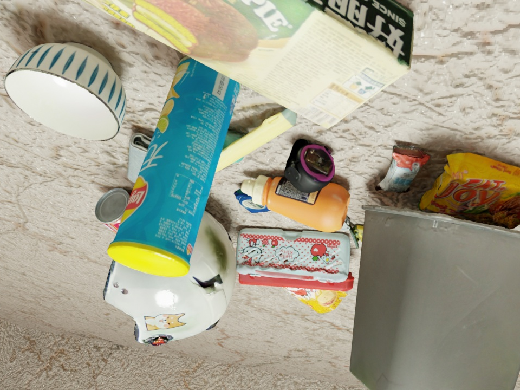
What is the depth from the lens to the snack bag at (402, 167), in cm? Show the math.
Edge pixels: (413, 144), (392, 192)
Actual size parallel to the image plane: about 6.2 cm
Size in the image = sqrt((413 - 392)^2 + (192 - 144)^2) = 52 px
Focal length: about 500 px
Distance = focal length * actual size / size in the image = 500 * 6.2 / 52 = 59.6 cm
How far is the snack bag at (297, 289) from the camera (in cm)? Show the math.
Edge pixels: (239, 282), (354, 280)
Actual size parallel to the image plane: about 22.6 cm
Size in the image = sqrt((354 - 239)^2 + (282 - 280)^2) = 115 px
Distance = focal length * actual size / size in the image = 500 * 22.6 / 115 = 98.3 cm
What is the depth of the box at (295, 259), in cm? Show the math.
Edge pixels: (236, 254), (349, 262)
Actual size parallel to the image plane: about 19.9 cm
Size in the image = sqrt((349 - 236)^2 + (262 - 254)^2) = 113 px
Distance = focal length * actual size / size in the image = 500 * 19.9 / 113 = 88.1 cm
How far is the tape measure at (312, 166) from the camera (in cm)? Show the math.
Edge pixels: (318, 143), (302, 192)
Actual size parallel to the image plane: about 6.1 cm
Size in the image = sqrt((318 - 302)^2 + (192 - 143)^2) = 52 px
Distance = focal length * actual size / size in the image = 500 * 6.1 / 52 = 58.7 cm
